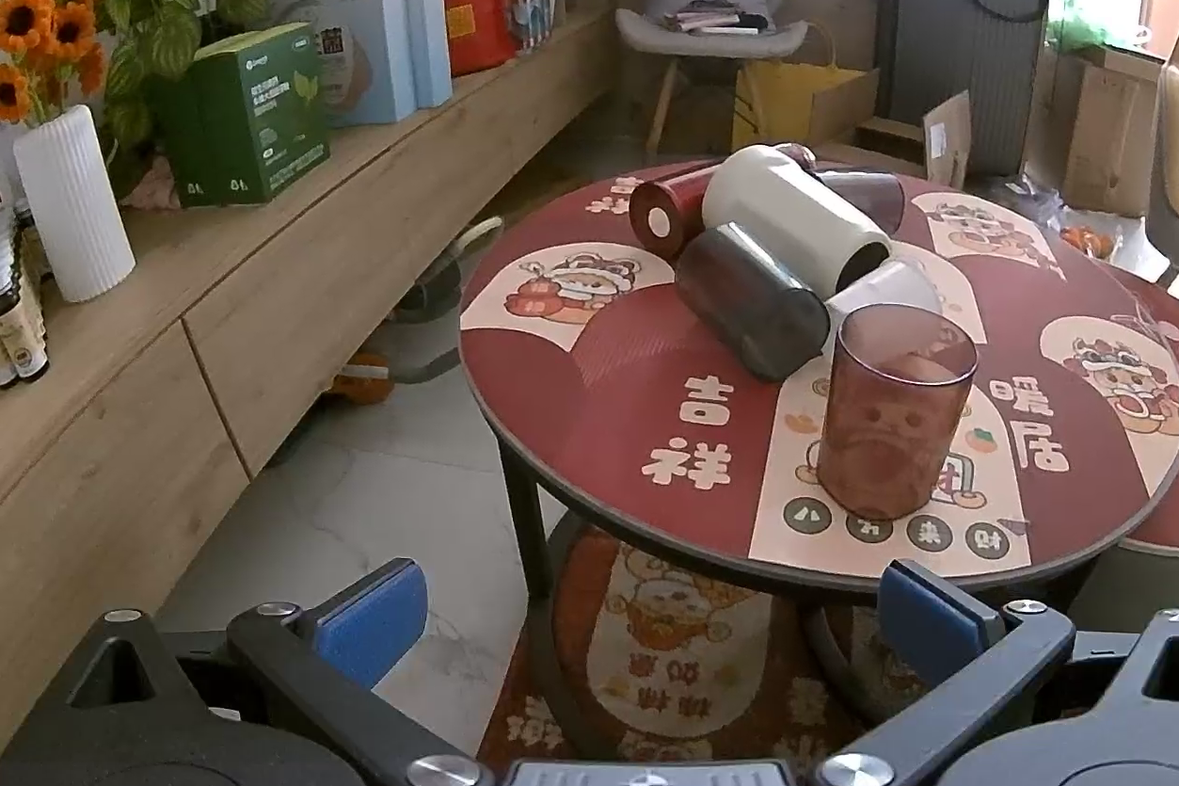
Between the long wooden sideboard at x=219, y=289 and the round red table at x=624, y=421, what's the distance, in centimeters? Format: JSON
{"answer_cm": 47.7}
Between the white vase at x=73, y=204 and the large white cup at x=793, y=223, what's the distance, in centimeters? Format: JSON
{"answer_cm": 66.9}
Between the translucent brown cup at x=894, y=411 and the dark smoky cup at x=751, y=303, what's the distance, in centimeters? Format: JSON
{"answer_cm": 12.8}
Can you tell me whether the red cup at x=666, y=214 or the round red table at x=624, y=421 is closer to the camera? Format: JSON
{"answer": "round red table"}
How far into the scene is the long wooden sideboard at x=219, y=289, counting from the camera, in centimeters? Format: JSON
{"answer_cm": 60.1}
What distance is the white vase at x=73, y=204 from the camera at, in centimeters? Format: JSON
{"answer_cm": 49.5}
